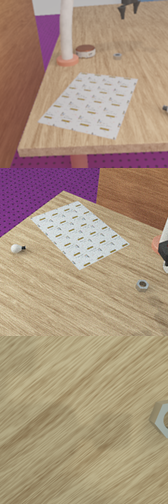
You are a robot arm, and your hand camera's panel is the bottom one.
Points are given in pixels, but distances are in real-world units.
Straight-line distance, the point at (30, 443) to the point at (5, 447): 0.026m.
In this image, the depth of the point at (152, 429) is roughly 0.260m.
The point at (75, 449) appears at a camera distance of 0.258m.
